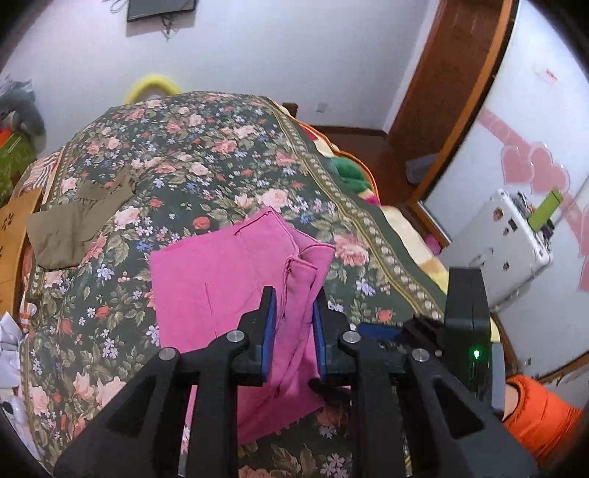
Prompt: is the camera less than 70 centimetres away from point [447, 241]
Response: No

Prompt: Range to point [299, 310]?
Response: 11.3 centimetres

Prompt: Camera distance of point [473, 136]?
Response: 84.9 centimetres

Prompt: Give me the range from the camera to point [389, 250].
Response: 33.0 centimetres

Prompt: How far away from the viewer does point [292, 161] sit?
Response: 47.6 centimetres

Prompt: In this picture, how far from the camera is point [430, 268]?
Response: 32.3 centimetres

